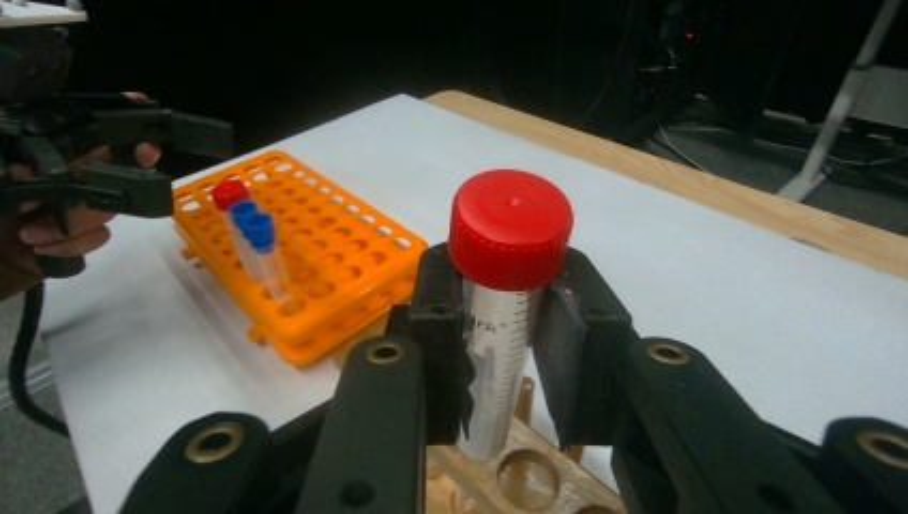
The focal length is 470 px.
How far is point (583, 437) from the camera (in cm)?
8.1
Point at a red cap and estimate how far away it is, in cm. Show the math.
Location: (512, 215)
Edge pixels: (495, 289), (522, 172)
Size in the image = √((522 − 495)² + (289 − 172)²) = 120 px
Real size ≈ 1.8 cm
Distance from the camera = focal length × real size ÷ size in the image = 470 × 1.8 ÷ 120 = 7.0 cm
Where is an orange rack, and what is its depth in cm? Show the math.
Location: (347, 251)
Edge pixels: (230, 292), (353, 195)
Size in the image = √((353 − 230)² + (292 − 195)²) = 157 px
Real size ≈ 12.6 cm
Distance from the camera = focal length × real size ÷ size in the image = 470 × 12.6 ÷ 157 = 37.7 cm
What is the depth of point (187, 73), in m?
0.907
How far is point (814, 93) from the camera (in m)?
1.784
